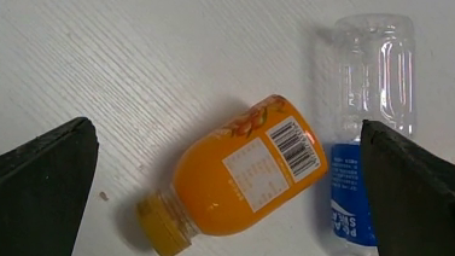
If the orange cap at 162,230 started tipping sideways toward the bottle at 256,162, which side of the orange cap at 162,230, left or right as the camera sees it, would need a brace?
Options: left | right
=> right
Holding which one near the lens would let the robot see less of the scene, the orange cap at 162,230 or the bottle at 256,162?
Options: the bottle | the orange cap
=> the bottle
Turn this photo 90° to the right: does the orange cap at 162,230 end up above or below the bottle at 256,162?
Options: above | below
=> above
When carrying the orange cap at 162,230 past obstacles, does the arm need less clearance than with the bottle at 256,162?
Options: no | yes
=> yes
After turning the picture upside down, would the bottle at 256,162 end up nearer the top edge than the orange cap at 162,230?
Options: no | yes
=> no
